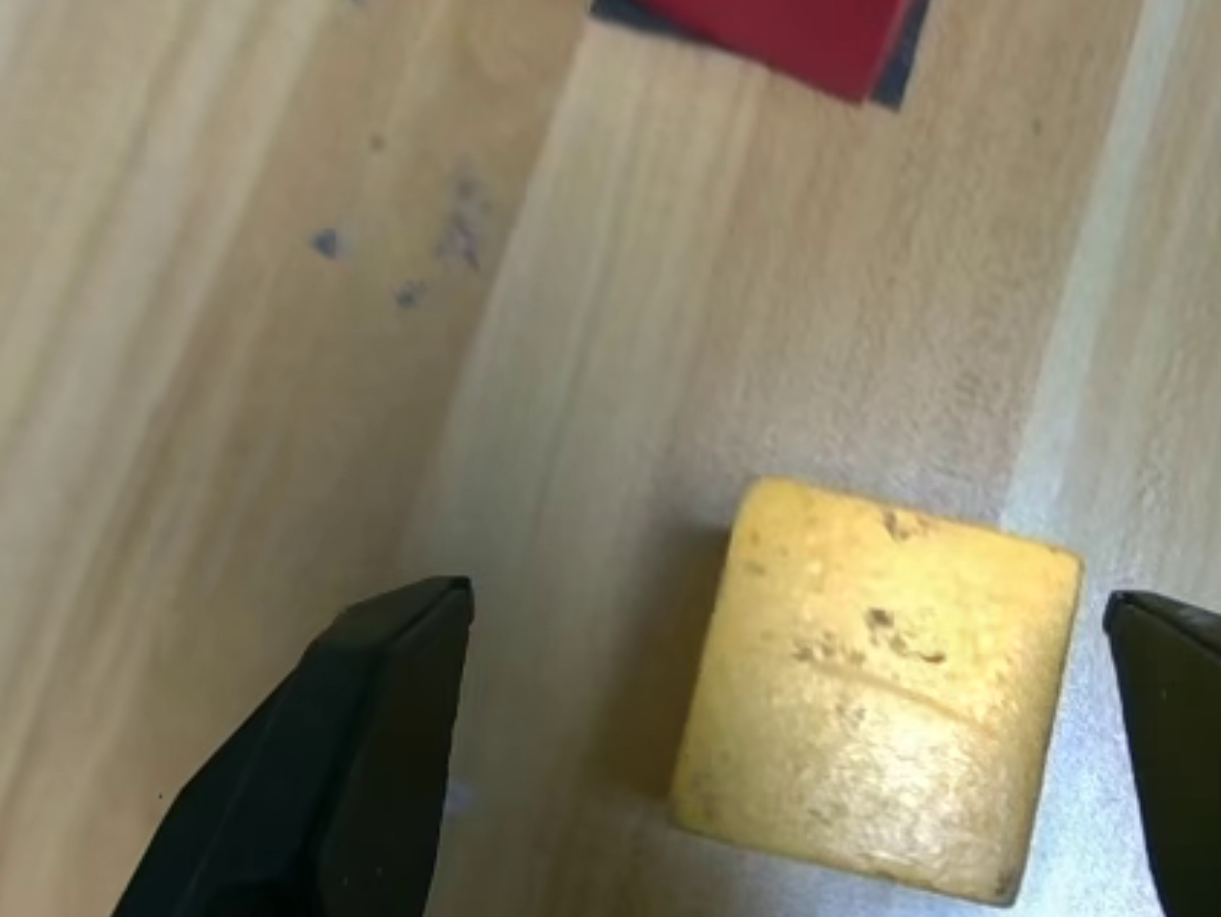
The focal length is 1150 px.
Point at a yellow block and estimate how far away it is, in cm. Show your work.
Location: (869, 733)
Edge pixels: (838, 867), (922, 516)
Span in pixels = sqrt((922 - 838)**2 + (867 - 516)**2) = 361 px
Physical span ~ 4.0 cm
Distance from the camera = focal length * physical span / span in pixels = 1150 * 4.0 / 361 = 12.7 cm
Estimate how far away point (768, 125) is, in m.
0.174
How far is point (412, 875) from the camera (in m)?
0.103
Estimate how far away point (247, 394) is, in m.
0.166
